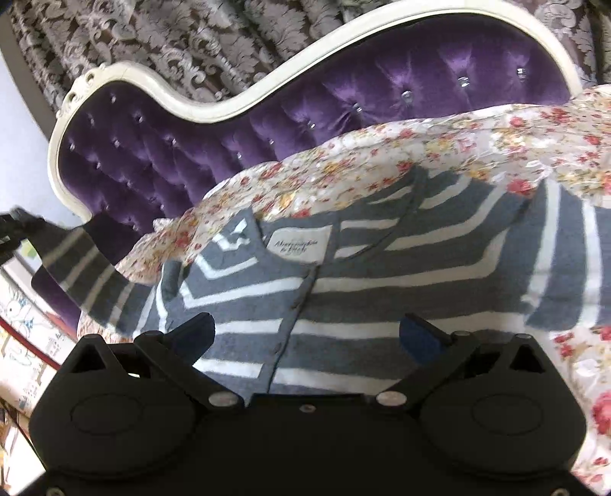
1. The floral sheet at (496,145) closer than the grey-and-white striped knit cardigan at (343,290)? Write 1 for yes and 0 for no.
0
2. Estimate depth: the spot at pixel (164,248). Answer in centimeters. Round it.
51cm
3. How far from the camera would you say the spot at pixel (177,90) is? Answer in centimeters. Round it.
54cm
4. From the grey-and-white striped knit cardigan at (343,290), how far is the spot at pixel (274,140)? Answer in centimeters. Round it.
40cm
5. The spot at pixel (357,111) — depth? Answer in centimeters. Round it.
41cm
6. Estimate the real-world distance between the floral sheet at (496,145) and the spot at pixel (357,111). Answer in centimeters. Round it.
23cm
